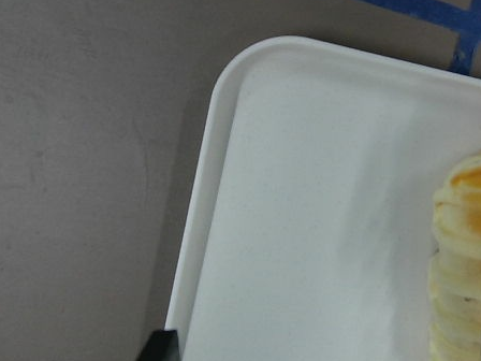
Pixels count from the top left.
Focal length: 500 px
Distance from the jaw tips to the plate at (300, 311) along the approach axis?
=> 8.2 cm
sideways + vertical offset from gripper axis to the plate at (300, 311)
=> left: 0.8 cm and down: 2.6 cm
